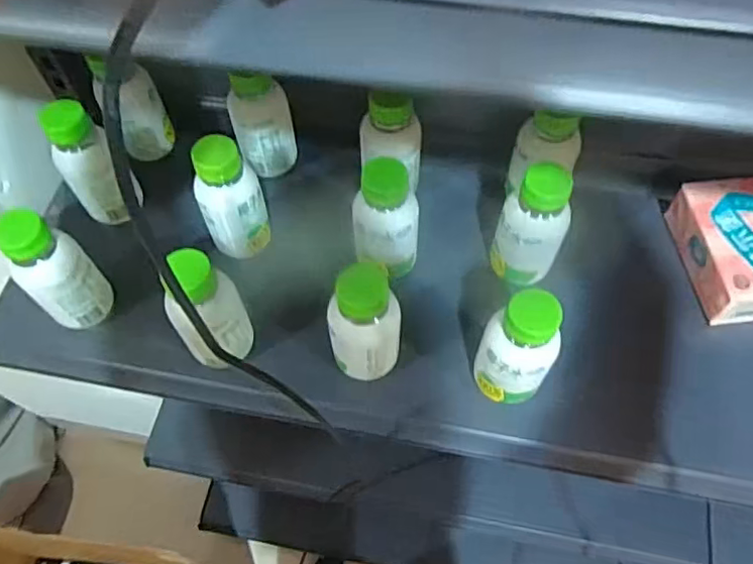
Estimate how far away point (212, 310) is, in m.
0.471
